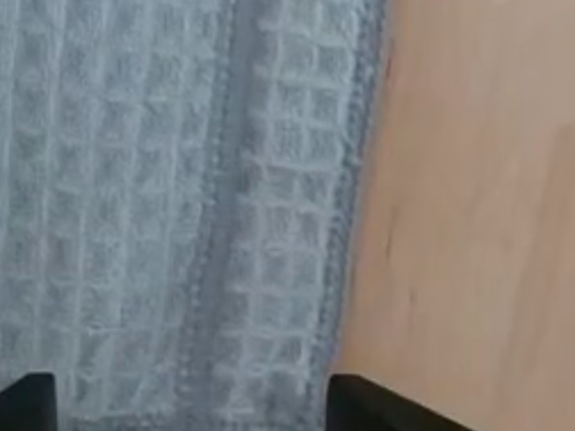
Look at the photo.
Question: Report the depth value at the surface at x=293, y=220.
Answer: 5.3 inches.

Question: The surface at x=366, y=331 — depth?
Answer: 5.7 inches.

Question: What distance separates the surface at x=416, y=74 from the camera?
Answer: 5.7 inches.

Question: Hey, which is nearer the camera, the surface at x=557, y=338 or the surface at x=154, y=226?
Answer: The surface at x=154, y=226.

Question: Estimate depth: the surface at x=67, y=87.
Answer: 4.5 inches.

